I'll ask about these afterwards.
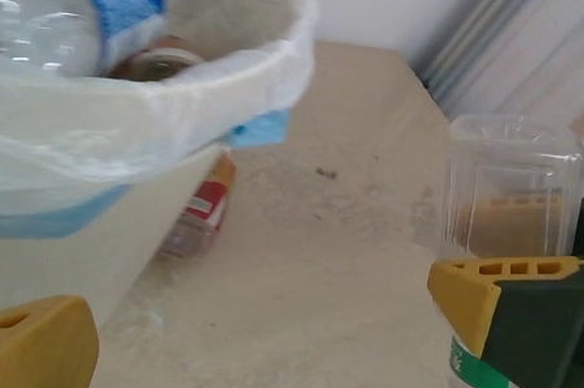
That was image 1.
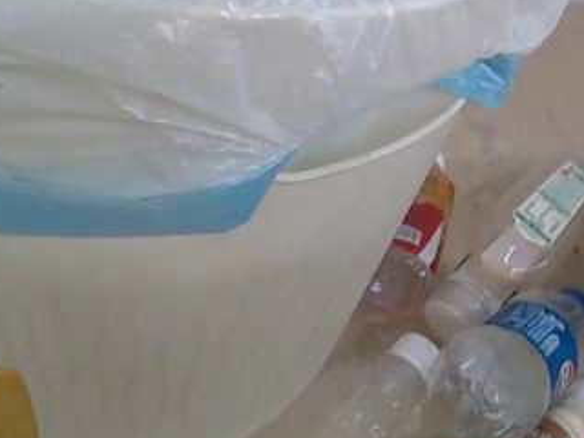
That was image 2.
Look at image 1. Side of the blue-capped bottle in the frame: left.
